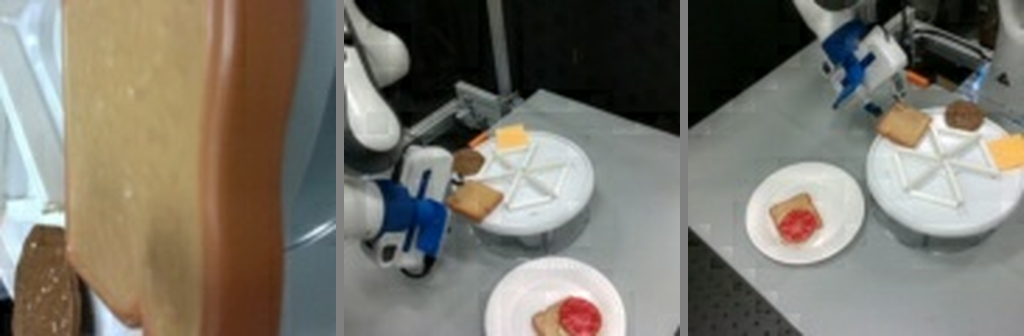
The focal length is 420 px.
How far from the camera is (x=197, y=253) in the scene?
0.206 feet

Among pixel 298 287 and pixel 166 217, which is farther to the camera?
pixel 298 287

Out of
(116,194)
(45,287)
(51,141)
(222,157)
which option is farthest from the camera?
(45,287)

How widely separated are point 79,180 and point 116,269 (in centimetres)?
3.1

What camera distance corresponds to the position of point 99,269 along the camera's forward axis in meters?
0.10

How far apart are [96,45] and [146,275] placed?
0.05 meters

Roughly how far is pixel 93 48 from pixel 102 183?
0.03m

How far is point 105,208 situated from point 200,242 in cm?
4.2

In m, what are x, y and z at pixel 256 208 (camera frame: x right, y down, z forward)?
(0.011, 0.004, 0.061)

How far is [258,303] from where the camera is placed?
0.207 ft

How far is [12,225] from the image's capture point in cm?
22.3

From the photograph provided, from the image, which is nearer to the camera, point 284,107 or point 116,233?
point 284,107

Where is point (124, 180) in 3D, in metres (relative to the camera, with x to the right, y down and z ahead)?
(-0.012, 0.000, 0.087)

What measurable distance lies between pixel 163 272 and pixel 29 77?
0.10 m

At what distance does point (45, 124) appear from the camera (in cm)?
13.8

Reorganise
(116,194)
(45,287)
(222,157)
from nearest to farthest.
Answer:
1. (222,157)
2. (116,194)
3. (45,287)

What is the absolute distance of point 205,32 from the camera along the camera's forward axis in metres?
0.06

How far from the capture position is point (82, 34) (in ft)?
0.34

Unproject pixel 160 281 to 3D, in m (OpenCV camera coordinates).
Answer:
(-0.004, 0.017, 0.074)

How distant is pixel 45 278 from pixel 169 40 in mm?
136

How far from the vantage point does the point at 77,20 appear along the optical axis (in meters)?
0.11

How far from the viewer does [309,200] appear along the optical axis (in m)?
0.18
